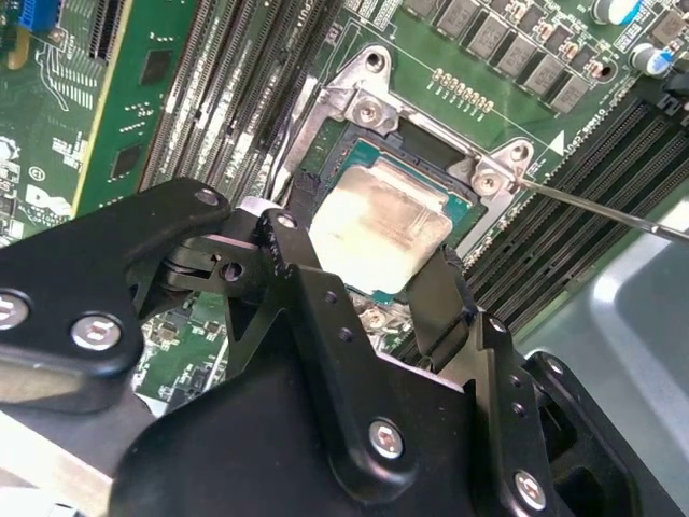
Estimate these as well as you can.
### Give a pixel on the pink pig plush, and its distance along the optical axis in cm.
I don't see the pink pig plush anywhere in the frame.

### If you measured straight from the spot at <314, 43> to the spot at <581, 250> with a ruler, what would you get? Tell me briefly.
My estimate is 12.1 cm.

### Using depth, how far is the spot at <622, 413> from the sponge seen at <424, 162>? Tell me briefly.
I don't see the sponge anywhere in the frame.

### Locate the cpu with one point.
<380, 222>

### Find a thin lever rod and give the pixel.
<603, 210>

